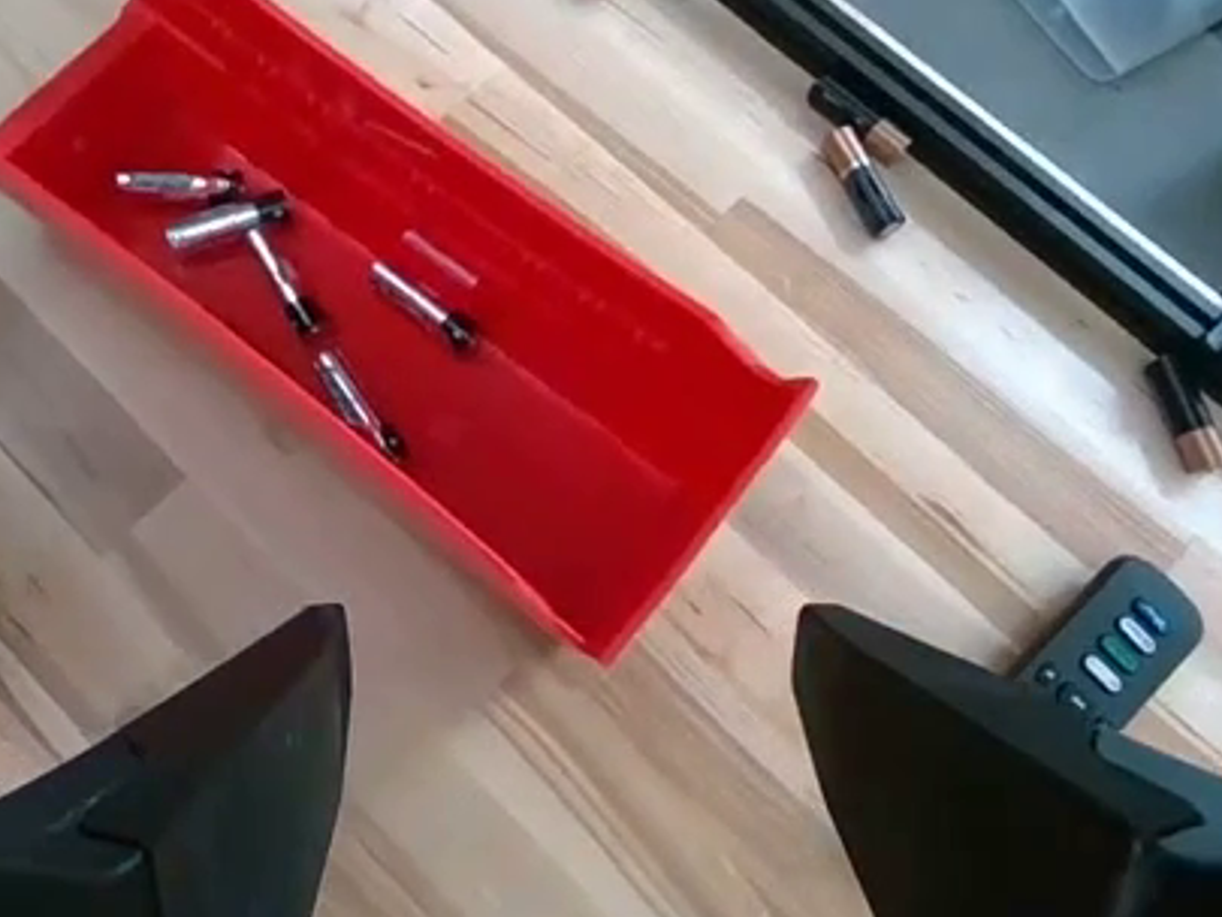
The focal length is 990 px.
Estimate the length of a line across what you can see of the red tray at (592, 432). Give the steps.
Actual size ≈ 9.8 cm
Opposite edges: (253, 381), (441, 130)
Size in the image = √((441 - 253)² + (381 - 130)²) = 314 px
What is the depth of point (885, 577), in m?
0.375
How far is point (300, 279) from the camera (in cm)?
39.2
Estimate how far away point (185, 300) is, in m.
0.285
